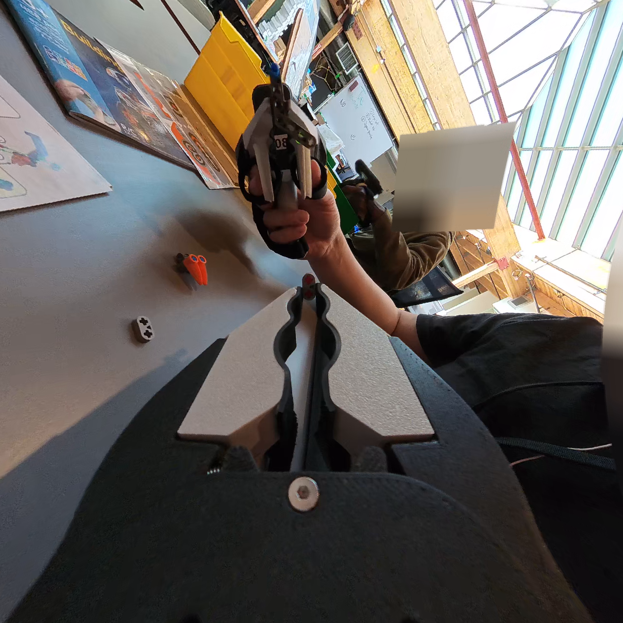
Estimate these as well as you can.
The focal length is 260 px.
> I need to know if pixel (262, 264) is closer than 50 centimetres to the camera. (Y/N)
Y
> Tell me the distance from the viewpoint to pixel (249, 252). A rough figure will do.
roughly 31 centimetres
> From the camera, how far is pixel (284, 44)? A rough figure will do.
roughly 441 centimetres
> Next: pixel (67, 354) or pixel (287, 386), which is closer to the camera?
pixel (287, 386)
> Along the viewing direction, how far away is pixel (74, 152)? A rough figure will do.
roughly 17 centimetres
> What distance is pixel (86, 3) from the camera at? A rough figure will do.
roughly 28 centimetres
